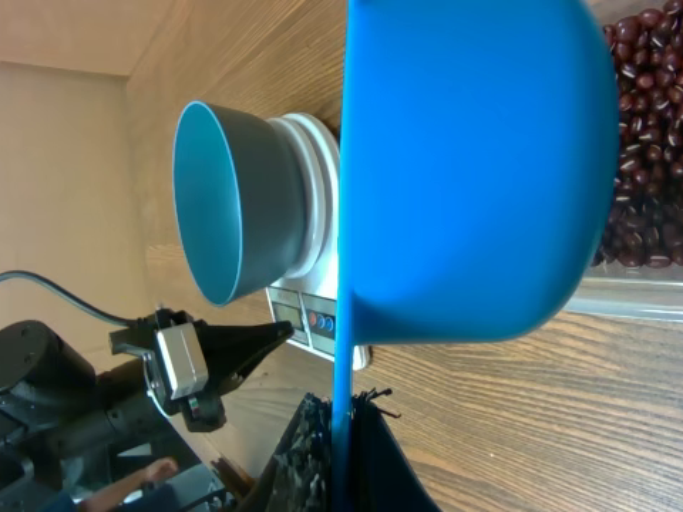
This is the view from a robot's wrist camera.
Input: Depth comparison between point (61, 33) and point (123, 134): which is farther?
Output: point (123, 134)
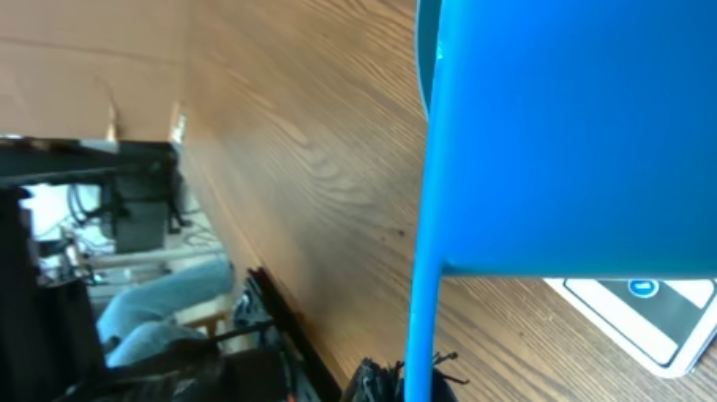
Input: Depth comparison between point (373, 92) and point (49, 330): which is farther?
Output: point (373, 92)
